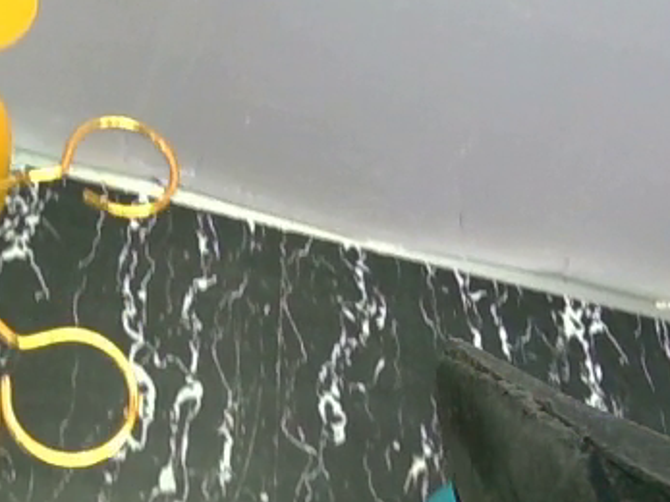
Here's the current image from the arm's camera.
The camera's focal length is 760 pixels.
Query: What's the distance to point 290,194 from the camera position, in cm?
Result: 73.9 cm.
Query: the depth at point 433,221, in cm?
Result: 79.1 cm.
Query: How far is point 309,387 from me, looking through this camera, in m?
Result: 0.661 m.
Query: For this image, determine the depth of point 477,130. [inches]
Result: 26.9 in.
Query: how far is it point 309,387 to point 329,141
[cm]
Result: 21.6 cm.
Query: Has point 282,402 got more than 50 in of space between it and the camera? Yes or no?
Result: No.
